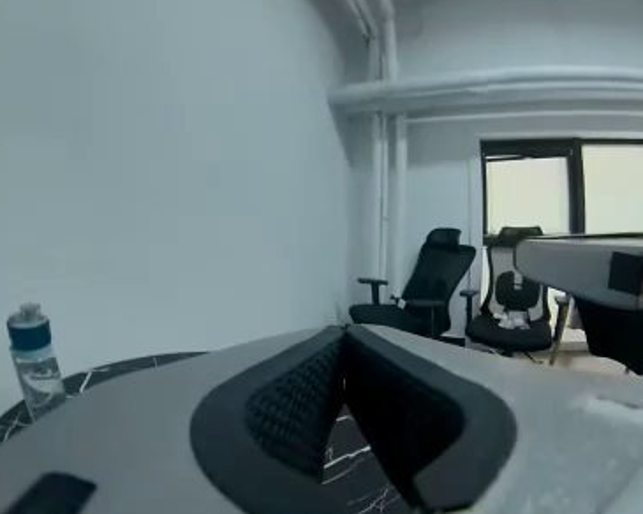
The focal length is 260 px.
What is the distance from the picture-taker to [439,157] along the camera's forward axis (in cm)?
192.6

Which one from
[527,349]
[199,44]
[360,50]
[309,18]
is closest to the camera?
[199,44]

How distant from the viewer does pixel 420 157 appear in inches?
78.03

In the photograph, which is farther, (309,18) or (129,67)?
(309,18)

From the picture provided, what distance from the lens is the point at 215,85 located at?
2.932 ft

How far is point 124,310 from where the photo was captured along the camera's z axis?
0.743 meters

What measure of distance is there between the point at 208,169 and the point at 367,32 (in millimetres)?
1884

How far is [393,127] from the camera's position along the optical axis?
1.933 m

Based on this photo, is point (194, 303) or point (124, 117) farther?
point (194, 303)

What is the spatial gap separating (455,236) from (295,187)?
117.4 centimetres

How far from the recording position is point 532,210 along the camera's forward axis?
1868 millimetres

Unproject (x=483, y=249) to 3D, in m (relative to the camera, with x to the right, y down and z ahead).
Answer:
(1.294, -0.016, 1.934)

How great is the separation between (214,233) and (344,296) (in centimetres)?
151.2

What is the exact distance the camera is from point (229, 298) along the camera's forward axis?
1159 mm

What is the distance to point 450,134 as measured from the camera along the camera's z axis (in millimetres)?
1859

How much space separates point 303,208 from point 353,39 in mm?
1770

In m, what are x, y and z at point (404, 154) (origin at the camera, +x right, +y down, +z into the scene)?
(0.651, -0.794, 1.900)

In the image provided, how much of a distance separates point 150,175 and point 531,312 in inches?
87.64

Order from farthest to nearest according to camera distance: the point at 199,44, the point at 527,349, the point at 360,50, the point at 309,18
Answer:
the point at 360,50 > the point at 309,18 > the point at 527,349 > the point at 199,44

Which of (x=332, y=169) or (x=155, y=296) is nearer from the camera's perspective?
(x=155, y=296)

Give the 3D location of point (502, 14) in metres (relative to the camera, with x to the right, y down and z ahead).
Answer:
(1.535, -1.958, 1.323)

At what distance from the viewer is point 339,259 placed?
7.206 ft

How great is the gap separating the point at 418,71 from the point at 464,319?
2.117 m
